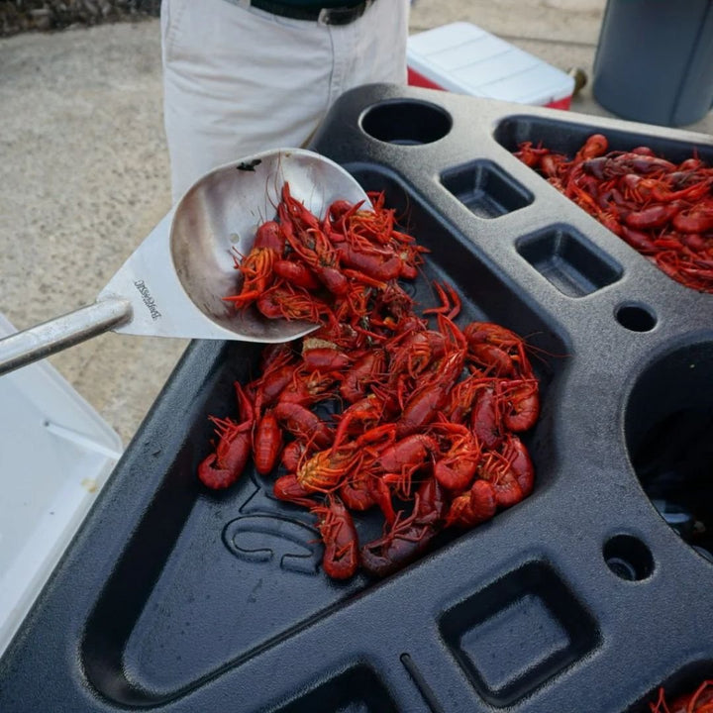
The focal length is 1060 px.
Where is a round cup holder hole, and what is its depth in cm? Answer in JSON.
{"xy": [406, 122], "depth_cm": 123.8}
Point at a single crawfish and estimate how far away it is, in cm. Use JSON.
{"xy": [230, 446], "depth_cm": 90.4}
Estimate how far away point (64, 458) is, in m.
1.10
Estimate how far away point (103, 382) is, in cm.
160.5
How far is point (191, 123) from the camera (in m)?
1.35
